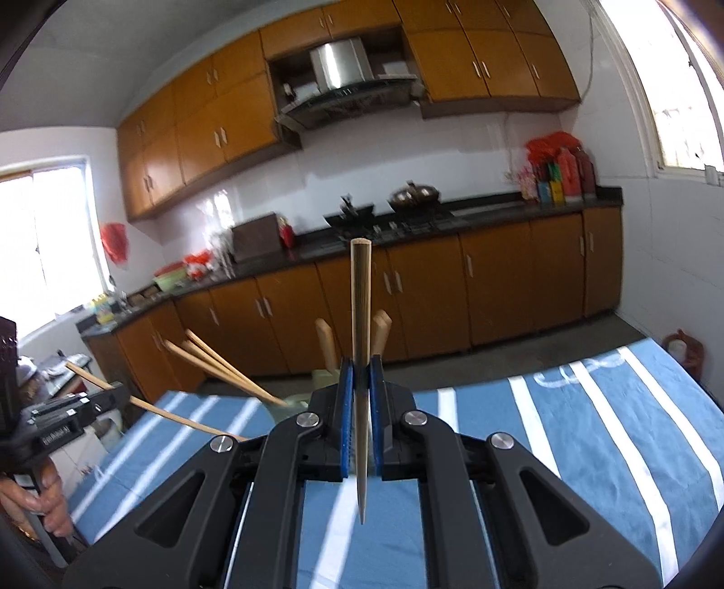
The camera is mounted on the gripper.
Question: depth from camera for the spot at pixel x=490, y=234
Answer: Approx. 1.304 metres.

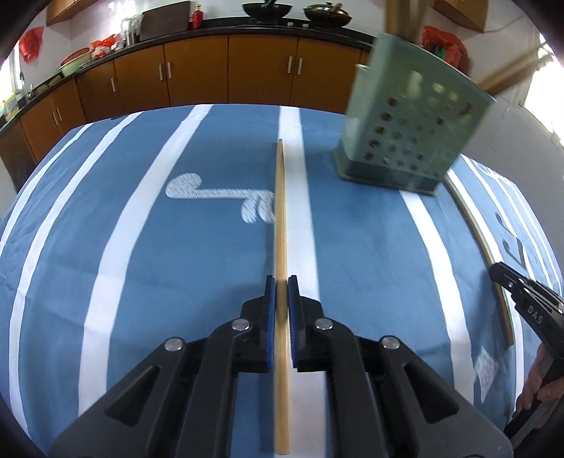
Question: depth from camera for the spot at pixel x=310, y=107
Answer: Approx. 1.210 metres.

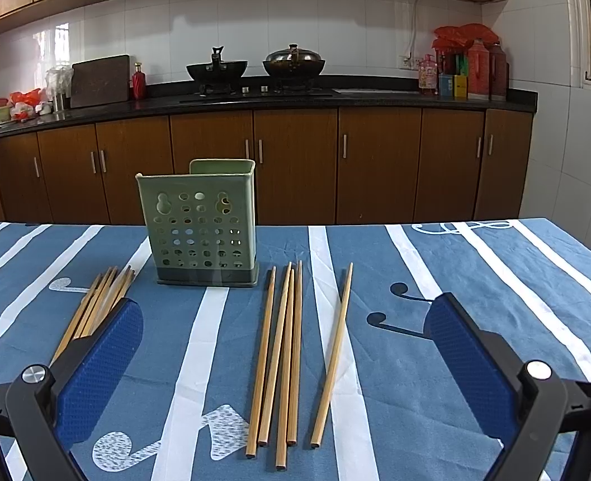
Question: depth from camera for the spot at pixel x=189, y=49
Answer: Approx. 1.739 metres.

